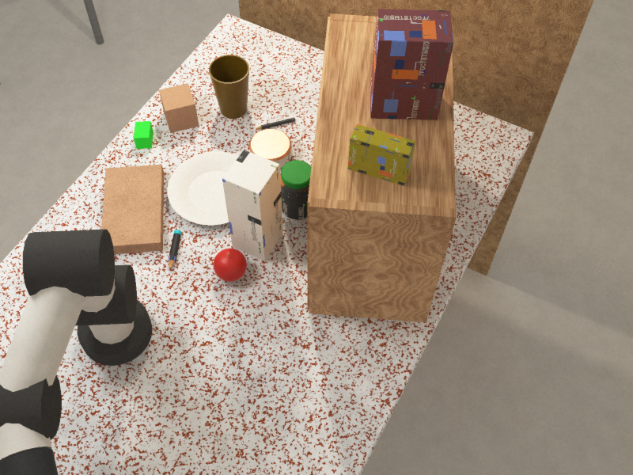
(1) Give me the range from the camera to the box at (x=179, y=108).
A) 82 centimetres
B) 280 centimetres
C) 518 centimetres
D) 152 centimetres
Solution: D
(2) What's the range from the camera to the surface at (x=141, y=198)?
A) 503 centimetres
B) 144 centimetres
C) 940 centimetres
D) 269 centimetres
Solution: B
(3) is the camera less than 400 centimetres away from the block at (x=143, y=134)
A) No
B) Yes
Solution: B
(4) Which is farther away in this picture, the plate at (x=201, y=188) or the surface at (x=79, y=162)?
A) the plate at (x=201, y=188)
B) the surface at (x=79, y=162)
Solution: B
(5) How far is the jar at (x=295, y=188) from me, looking through this camera?
A) 137 centimetres
B) 287 centimetres
C) 198 centimetres
D) 415 centimetres
Solution: A
